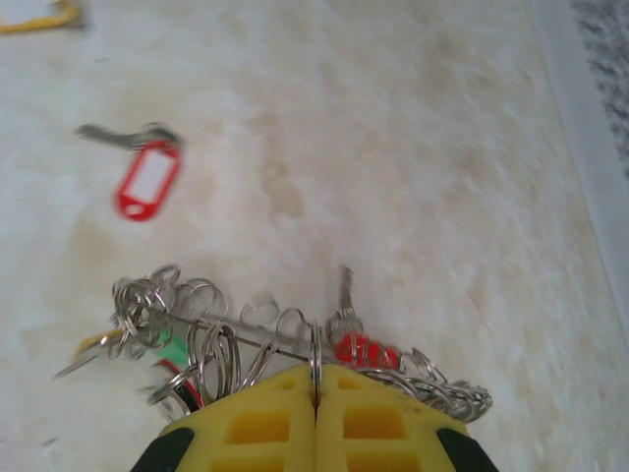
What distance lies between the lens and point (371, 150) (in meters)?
0.31

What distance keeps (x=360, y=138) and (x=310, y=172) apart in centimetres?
6.1

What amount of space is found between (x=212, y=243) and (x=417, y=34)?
0.30 meters

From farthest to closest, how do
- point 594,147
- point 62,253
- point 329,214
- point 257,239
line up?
1. point 594,147
2. point 329,214
3. point 257,239
4. point 62,253

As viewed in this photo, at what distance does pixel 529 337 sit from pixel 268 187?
0.931ft

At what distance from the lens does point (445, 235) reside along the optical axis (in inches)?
13.01

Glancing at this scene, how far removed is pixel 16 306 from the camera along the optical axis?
0.17m

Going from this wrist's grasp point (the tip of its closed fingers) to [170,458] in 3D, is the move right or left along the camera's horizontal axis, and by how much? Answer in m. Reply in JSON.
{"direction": "left", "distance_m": 0.022}

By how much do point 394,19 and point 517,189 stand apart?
8.38 inches

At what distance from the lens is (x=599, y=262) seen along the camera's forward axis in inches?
18.33

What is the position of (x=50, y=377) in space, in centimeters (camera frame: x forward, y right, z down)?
(17.1, -11.8, 6.1)

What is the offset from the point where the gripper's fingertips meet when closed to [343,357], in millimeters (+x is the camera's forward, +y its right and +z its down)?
(150, 17, 38)

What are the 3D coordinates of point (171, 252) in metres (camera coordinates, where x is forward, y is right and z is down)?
(0.210, -0.078, 0.007)

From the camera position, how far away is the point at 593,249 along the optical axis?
18.27 inches

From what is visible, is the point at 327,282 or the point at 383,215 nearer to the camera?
the point at 327,282

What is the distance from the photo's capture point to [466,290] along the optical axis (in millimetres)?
328

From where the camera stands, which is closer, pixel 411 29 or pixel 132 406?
pixel 132 406

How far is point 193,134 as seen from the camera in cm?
23.2

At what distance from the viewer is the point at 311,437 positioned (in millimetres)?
61

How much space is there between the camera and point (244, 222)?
23.6 cm

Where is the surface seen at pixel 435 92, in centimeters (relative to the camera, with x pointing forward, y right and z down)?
(37.1, 11.7, -14.2)

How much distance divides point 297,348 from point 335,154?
0.14 metres

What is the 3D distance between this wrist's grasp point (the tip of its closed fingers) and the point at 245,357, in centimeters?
13.5

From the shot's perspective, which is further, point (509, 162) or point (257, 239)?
point (509, 162)

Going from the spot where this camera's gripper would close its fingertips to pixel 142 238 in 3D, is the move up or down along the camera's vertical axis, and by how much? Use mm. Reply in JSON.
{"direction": "up", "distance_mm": 36}

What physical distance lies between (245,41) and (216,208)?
12.6 centimetres

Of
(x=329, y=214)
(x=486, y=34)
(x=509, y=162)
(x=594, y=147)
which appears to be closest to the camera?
(x=329, y=214)
